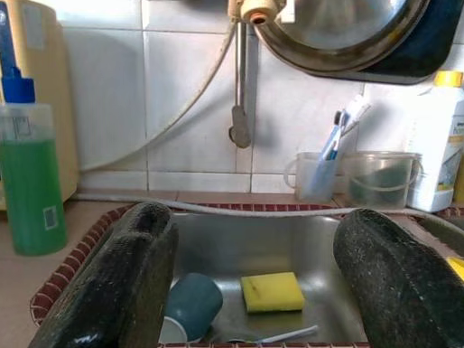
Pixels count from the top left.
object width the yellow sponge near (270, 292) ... 63 mm
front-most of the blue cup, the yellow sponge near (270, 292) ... the blue cup
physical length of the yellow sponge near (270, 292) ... 93 mm
